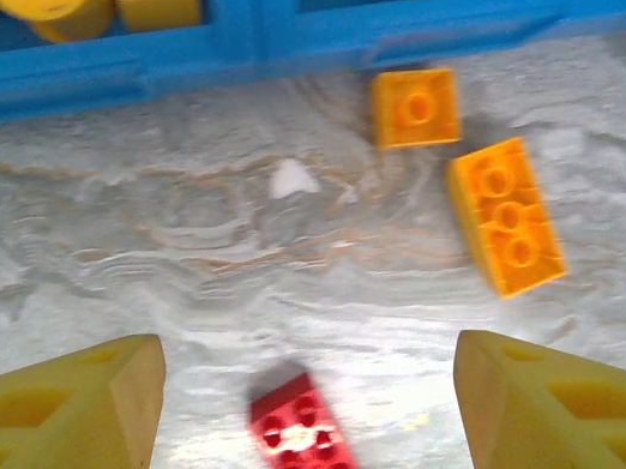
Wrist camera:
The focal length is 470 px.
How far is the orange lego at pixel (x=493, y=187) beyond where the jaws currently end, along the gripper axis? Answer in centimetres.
11.5cm
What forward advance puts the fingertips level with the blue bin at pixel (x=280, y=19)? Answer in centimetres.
8.5cm
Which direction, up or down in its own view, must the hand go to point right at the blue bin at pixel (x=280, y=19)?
Up
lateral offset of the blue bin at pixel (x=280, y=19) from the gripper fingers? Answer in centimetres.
Left by 0.9cm
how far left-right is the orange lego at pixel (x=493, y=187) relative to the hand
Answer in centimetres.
Right by 8.1cm
